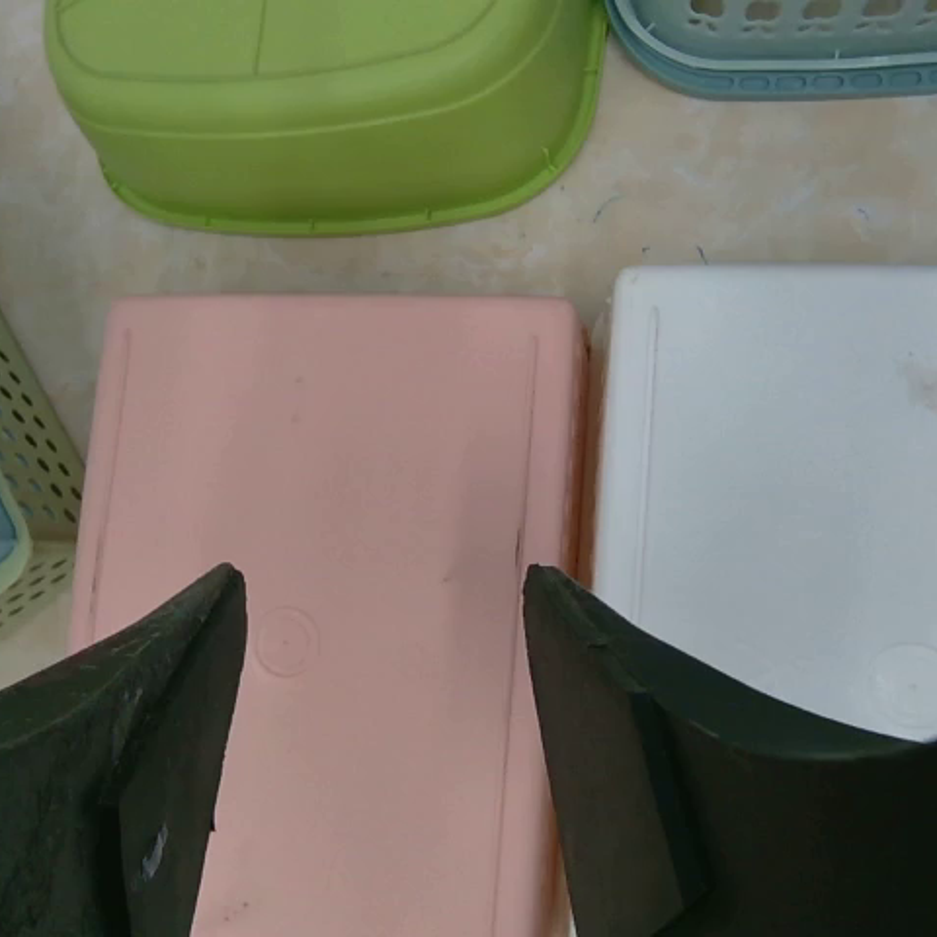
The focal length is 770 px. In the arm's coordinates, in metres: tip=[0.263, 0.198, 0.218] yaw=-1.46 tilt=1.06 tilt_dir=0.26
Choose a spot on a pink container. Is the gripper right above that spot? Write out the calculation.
Pink container: pixel (371, 453)
Going straight down, the gripper lands at: (486, 590)
Gap right in the image ~ -0.041 m
Gap up in the image ~ 0.050 m
Image right, in the arm's axes = (cos(yaw), sin(yaw)) = (cos(-1.46), sin(-1.46)) = (0.111, -0.994)
Image up, in the arm's axes = (-sin(yaw), cos(yaw)) = (0.994, 0.111)
Move = gap right * image right + gap up * image up = -0.041 * (0.111, -0.994) + 0.050 * (0.994, 0.111) = (0.045, 0.046) m
Goal = tip + move = (0.263, 0.198) + (0.045, 0.046) = (0.308, 0.244) m
Distance to move = sqrt(0.045**2 + 0.046**2) = 0.064 m
Lined up (within 0.02 m)? 0.064 >= 0.02, so no
